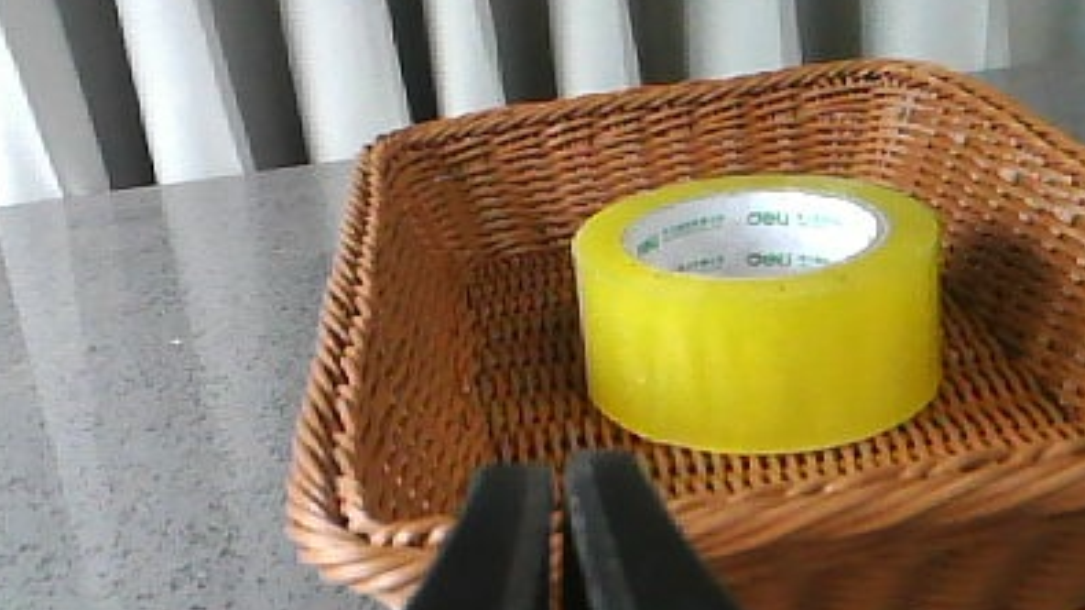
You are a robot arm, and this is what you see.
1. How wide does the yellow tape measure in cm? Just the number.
10.6
